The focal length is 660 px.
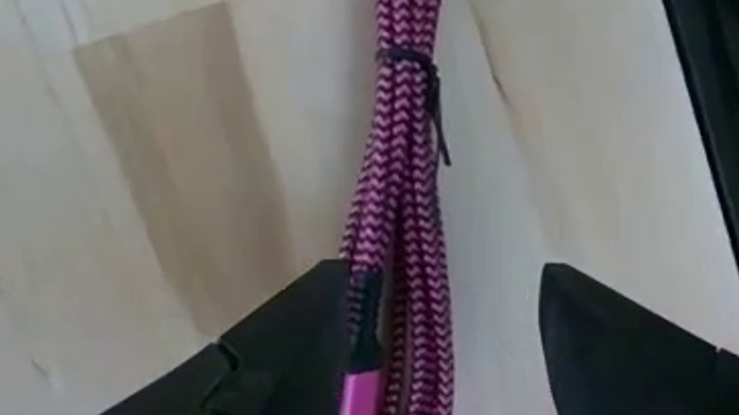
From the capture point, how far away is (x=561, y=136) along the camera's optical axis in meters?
0.156

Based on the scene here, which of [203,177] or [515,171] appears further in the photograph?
[515,171]

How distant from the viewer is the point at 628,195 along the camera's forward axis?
0.534ft

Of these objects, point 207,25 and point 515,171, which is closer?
point 207,25

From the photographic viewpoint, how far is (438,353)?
0.133m

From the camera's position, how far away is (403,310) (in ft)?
0.434

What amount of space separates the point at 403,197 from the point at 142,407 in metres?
0.076

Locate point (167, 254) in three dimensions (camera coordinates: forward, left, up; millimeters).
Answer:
(132, 40, -9)

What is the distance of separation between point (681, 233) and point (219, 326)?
11.8 centimetres

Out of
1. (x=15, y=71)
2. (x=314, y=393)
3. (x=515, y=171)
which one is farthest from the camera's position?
(x=515, y=171)

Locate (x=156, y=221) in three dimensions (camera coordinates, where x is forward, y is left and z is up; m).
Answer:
(0.131, 0.042, -0.003)

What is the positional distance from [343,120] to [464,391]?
0.227 feet

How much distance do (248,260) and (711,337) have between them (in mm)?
126

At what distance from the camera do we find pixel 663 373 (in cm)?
6.9

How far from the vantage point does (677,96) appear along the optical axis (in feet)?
0.540

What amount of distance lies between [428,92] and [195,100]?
46mm

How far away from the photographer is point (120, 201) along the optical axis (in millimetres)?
128

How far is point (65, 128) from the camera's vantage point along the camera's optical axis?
0.408 ft

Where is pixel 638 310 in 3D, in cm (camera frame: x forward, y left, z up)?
(8.5, -3.5, -1.4)

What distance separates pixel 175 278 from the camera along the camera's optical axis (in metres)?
0.133

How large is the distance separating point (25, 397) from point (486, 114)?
0.365ft

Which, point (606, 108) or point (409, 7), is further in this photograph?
point (606, 108)

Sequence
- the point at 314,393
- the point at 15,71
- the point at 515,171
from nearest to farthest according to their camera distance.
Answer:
the point at 314,393, the point at 15,71, the point at 515,171
